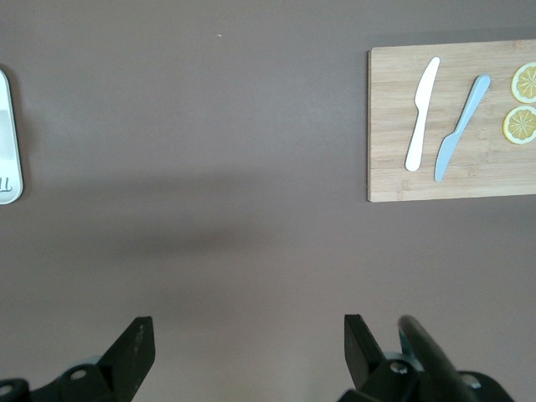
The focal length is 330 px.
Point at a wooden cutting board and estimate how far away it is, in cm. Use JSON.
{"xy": [488, 167], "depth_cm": 51.9}
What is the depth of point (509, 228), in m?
0.551
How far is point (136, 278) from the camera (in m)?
0.563
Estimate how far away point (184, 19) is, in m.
0.483
